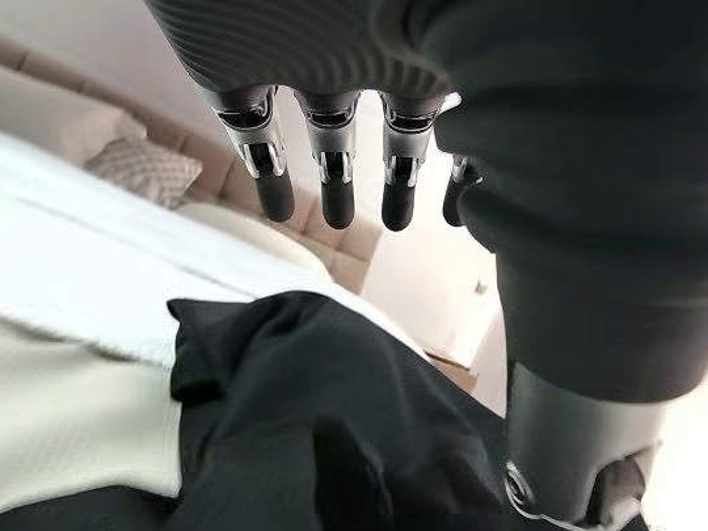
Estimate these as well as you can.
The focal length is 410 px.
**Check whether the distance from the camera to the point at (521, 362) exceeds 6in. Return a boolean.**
false

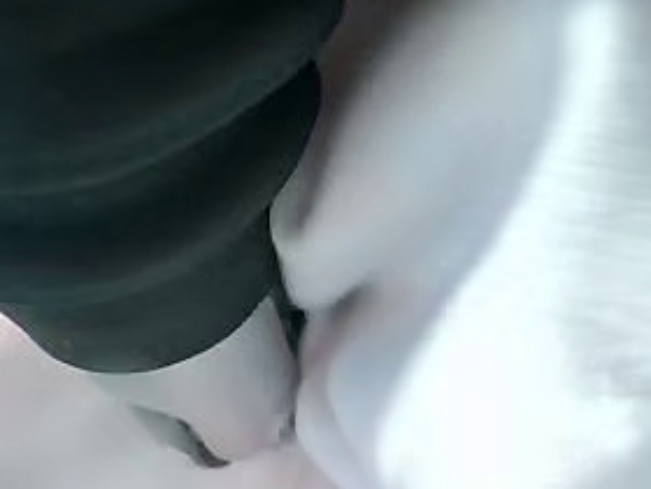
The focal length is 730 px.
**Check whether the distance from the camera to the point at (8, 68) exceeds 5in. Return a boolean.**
false

